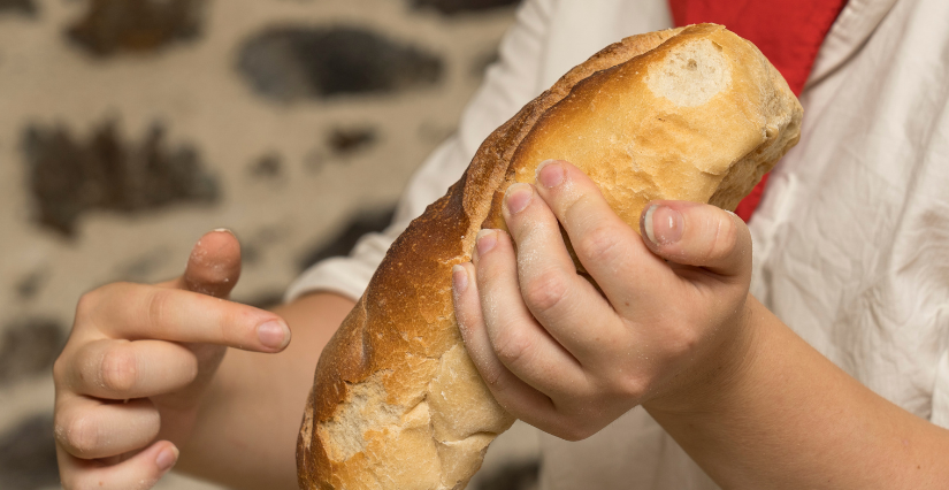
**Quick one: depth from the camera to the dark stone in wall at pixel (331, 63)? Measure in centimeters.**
Close to 91.3 centimeters.

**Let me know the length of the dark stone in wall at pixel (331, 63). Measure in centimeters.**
It comes to about 19.0 centimeters.

